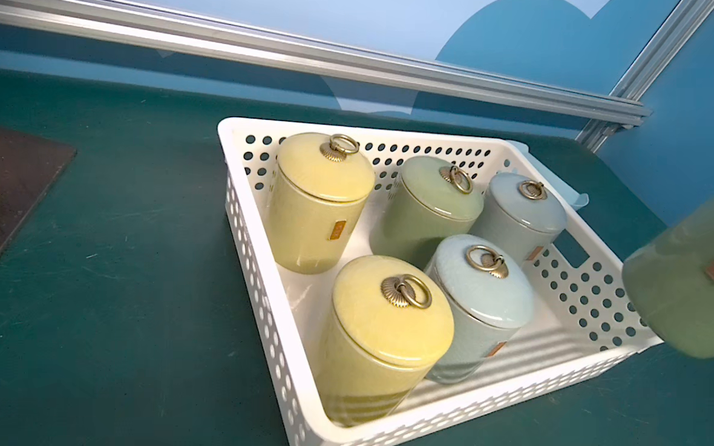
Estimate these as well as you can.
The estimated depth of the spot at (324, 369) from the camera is 25 centimeters.
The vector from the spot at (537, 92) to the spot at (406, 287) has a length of 53 centimeters.
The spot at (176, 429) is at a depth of 23 centimeters.
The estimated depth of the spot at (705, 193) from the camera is 69 centimeters.
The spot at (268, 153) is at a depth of 36 centimeters.
